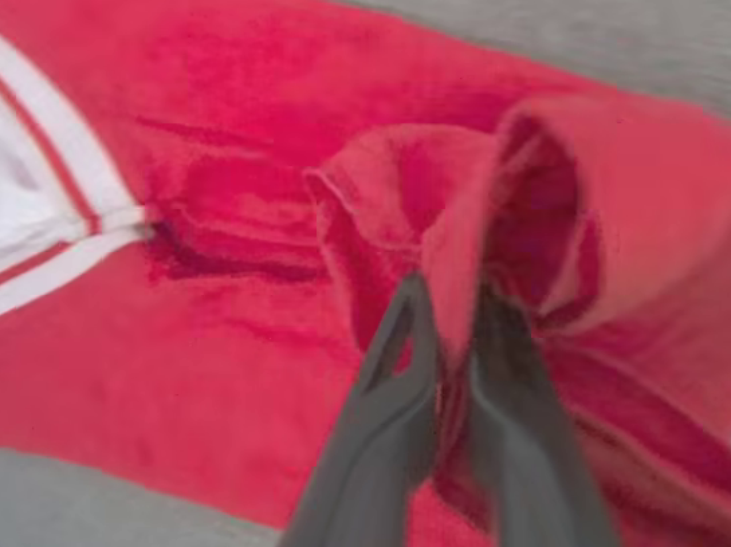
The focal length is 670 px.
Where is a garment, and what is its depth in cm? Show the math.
Location: (191, 326)
Endpoints: (242, 517), (384, 15)
Size in the image = sqrt((384 - 242)^2 + (517 - 15)^2) = 522 px
Real size ≈ 15.3 cm
Distance = focal length * real size / size in the image = 670 * 15.3 / 522 = 19.6 cm
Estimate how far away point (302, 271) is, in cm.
18.7
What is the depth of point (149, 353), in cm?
19.9
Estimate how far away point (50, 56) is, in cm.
20.3
